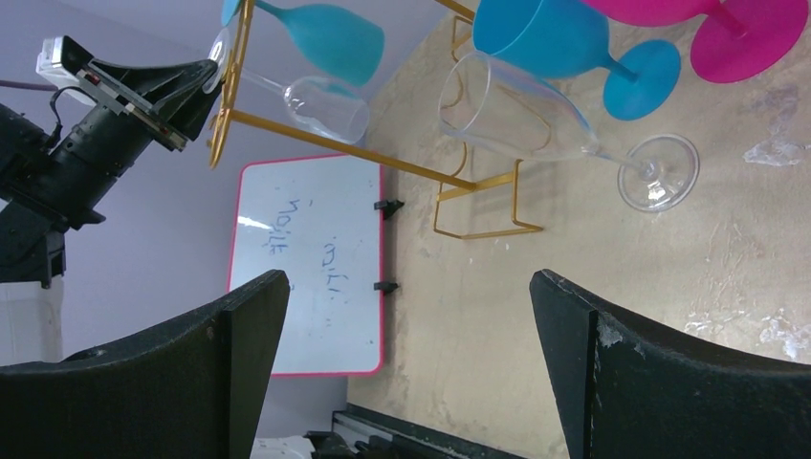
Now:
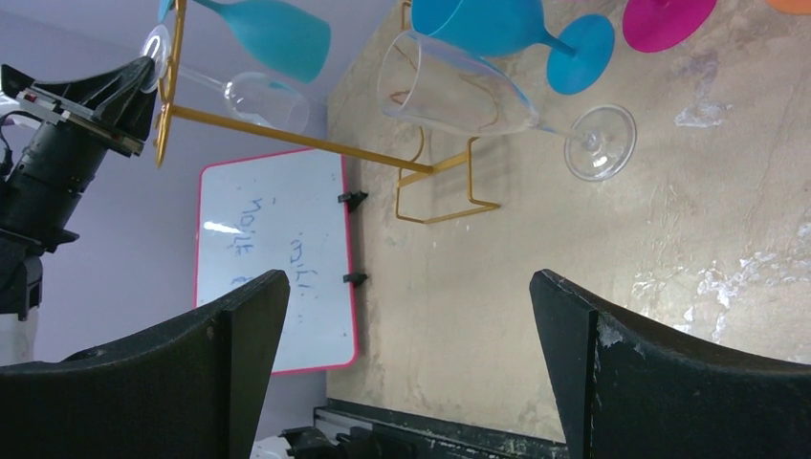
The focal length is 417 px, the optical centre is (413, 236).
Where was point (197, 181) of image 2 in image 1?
[238, 178]
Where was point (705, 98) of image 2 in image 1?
[781, 136]
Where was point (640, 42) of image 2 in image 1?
[709, 72]
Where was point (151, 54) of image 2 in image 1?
[215, 58]
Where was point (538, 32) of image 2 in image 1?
[602, 57]
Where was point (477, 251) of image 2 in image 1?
[516, 272]
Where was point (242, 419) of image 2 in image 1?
on the gripper
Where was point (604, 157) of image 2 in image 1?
[662, 188]
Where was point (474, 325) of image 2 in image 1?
[508, 347]
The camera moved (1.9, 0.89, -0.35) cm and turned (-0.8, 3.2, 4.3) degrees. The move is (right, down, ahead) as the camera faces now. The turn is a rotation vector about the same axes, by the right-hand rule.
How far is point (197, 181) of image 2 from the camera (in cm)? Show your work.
Same point in image 1: (238, 178)
Lens distortion: small
Corrected for the turn = (238, 178) rotated by (0.8, -3.2, -4.3) degrees = (205, 185)
Parallax in x = 205 - 197 = 8 px, too small to triangulate
Estimated depth ≈ 86.2 cm
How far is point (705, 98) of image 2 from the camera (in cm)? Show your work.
Same point in image 1: (781, 136)
Lens distortion: small
Corrected for the turn = (781, 136) rotated by (0.8, -3.2, -4.3) degrees = (735, 109)
Parallax in x = 735 - 705 = 30 px
Pixels from centre = 735 - 413 = 322 px
Depth = (focal length × move right - pixels from centre × move ahead) / parallax = (417 × 1.9 - 322 × (-0.35)) / 30 = (792.3 - (-112.7)) / 30 = 905 / 30 = 30.2 cm
